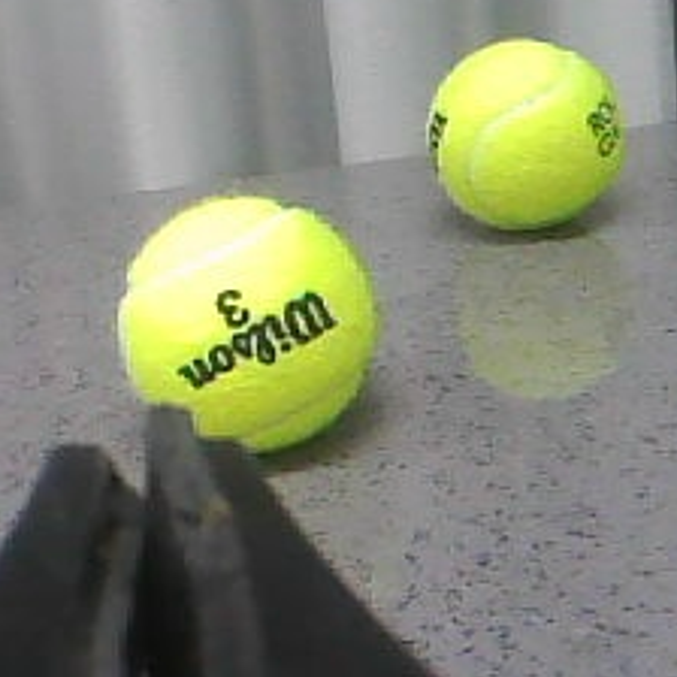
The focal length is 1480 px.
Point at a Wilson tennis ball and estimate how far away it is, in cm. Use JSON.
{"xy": [246, 321], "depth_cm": 36.4}
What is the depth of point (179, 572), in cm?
10.0
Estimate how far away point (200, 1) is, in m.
0.66
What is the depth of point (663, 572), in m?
0.31
